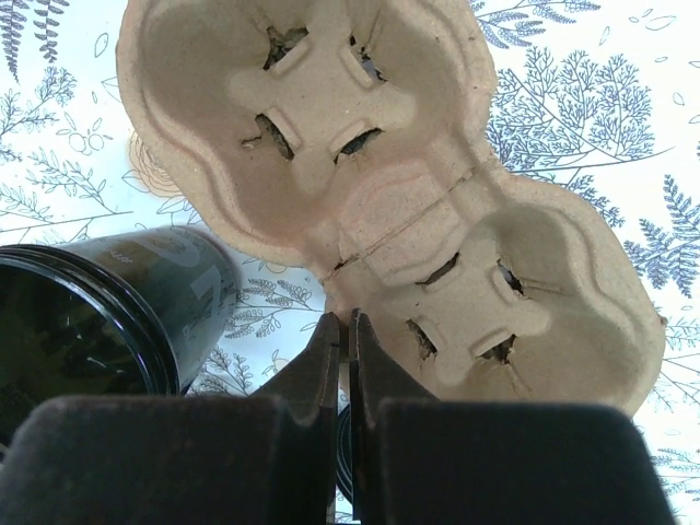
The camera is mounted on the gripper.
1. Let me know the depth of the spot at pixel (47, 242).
23.7cm
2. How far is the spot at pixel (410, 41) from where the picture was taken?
13.8cm
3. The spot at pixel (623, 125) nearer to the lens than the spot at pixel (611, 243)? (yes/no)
no
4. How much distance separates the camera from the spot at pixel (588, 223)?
13.3cm
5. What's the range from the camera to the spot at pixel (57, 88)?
21.1cm
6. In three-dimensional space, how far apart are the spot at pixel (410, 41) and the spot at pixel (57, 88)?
18.1cm
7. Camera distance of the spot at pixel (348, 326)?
13.7cm
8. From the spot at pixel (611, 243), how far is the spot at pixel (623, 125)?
8.3cm
